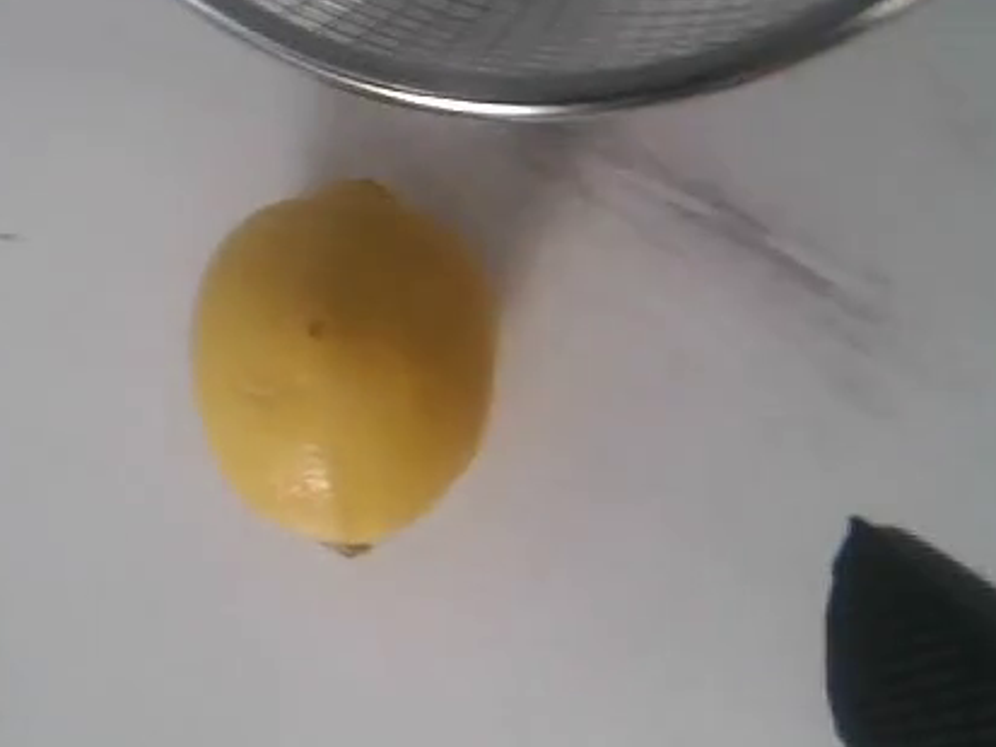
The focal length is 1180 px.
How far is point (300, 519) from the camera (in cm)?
20.7
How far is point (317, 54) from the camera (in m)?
0.187
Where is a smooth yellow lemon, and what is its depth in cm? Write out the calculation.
Position in the image: (343, 369)
Endpoints: (246, 503), (433, 222)
Apparent size = sqrt((433 - 246)**2 + (503 - 222)**2) = 338 px
True size ~ 6.0 cm
Depth = focal length * true size / apparent size = 1180 * 6.0 / 338 = 20.9 cm
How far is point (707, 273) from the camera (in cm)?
24.0
